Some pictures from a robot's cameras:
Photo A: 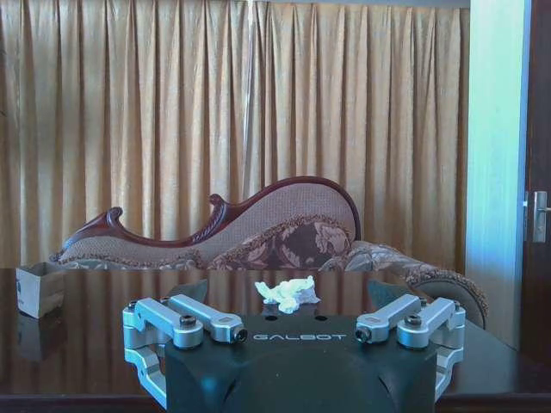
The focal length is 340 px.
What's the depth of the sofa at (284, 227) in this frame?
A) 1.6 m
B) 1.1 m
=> A
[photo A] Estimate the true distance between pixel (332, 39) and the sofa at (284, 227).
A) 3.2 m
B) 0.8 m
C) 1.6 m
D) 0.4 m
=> C
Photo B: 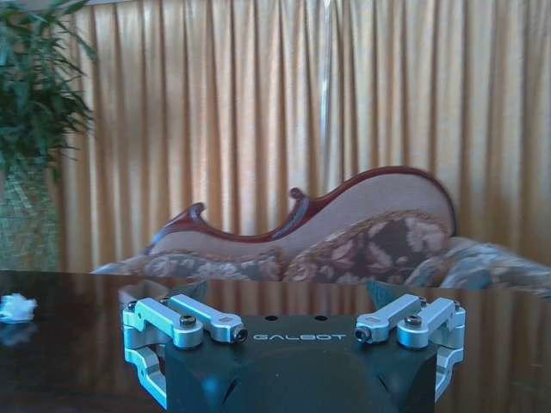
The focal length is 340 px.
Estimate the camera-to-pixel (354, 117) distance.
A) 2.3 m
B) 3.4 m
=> A
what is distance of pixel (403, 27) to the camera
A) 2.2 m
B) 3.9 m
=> A
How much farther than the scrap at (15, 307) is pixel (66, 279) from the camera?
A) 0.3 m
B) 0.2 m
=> B
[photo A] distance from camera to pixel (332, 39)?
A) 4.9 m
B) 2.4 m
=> B
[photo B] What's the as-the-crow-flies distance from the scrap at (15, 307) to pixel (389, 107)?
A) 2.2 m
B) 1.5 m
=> A
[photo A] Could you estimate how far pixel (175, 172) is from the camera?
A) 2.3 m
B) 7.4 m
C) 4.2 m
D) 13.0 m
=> A
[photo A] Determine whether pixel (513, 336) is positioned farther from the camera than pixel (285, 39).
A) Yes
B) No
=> B
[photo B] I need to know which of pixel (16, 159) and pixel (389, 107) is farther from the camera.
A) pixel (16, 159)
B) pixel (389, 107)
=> B
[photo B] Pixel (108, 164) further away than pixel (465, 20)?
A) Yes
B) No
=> A
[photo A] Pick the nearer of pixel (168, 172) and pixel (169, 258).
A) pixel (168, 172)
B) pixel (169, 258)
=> B
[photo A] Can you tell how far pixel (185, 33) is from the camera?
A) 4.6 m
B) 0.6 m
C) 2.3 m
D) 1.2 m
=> C
